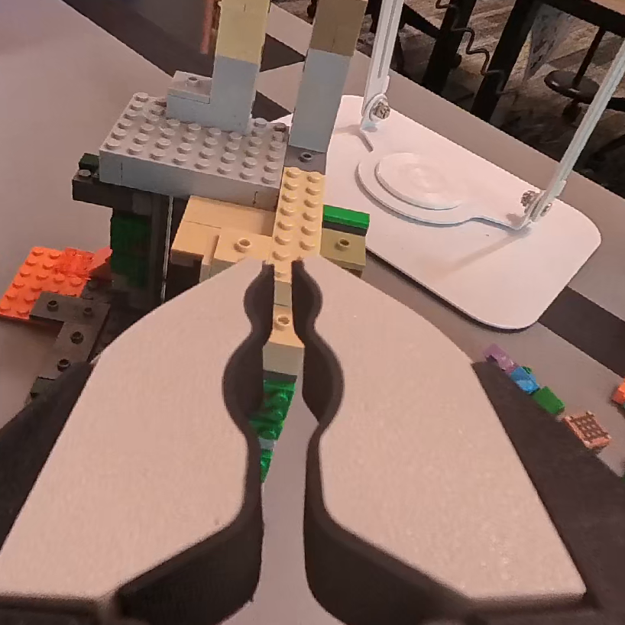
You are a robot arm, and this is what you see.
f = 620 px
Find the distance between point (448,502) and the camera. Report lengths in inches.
2.9
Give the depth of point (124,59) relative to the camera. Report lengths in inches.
18.5
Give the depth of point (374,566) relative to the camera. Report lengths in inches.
2.7
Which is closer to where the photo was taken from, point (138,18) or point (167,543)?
point (167,543)
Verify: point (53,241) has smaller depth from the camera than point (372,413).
No.
